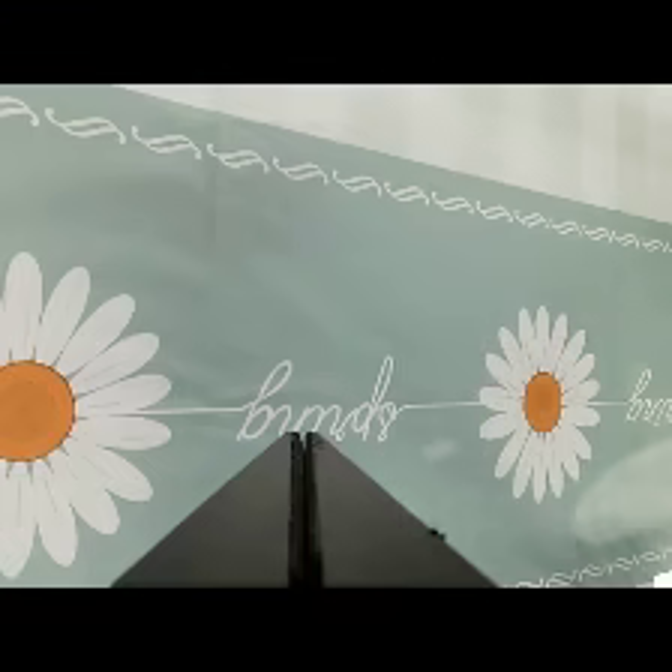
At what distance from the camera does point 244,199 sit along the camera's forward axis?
1.095 ft

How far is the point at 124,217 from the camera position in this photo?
11.84 inches

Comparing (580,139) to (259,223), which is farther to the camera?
(580,139)

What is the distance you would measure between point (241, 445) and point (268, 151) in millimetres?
139

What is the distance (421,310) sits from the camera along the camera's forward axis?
39.5 centimetres

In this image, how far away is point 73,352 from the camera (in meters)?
0.29

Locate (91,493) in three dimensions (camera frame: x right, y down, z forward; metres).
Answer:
(-0.090, 0.059, 0.291)

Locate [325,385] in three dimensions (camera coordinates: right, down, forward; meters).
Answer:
(0.006, 0.019, 0.358)

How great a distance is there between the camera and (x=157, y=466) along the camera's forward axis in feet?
1.01

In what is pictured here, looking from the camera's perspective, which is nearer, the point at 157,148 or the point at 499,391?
the point at 157,148

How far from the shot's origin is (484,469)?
0.42m

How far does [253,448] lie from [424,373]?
0.371ft

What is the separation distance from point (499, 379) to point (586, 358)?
8.7cm

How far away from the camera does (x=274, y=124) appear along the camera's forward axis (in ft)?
1.12

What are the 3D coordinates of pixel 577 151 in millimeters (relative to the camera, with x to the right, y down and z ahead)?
(173, -129, 471)

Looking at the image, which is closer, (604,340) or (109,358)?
(109,358)

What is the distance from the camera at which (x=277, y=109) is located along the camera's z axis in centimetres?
34.3

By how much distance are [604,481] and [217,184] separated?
33.7 cm

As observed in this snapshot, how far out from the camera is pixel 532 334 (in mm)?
448

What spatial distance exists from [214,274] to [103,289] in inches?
2.03

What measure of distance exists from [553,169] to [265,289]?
0.23 m
